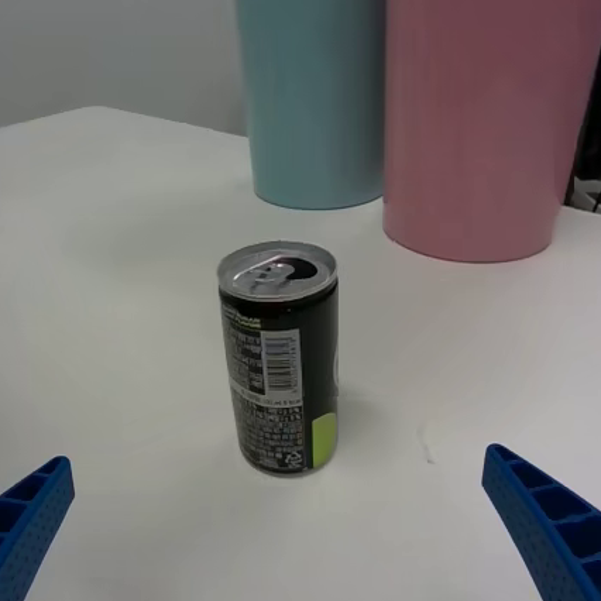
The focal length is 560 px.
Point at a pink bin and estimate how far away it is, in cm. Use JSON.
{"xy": [491, 72], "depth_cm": 36.7}
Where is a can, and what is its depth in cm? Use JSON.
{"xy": [280, 316], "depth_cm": 22.2}
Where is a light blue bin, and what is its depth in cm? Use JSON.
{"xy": [312, 44], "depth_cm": 47.0}
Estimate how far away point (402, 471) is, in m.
0.271
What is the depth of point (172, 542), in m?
0.245
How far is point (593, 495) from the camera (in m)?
0.251
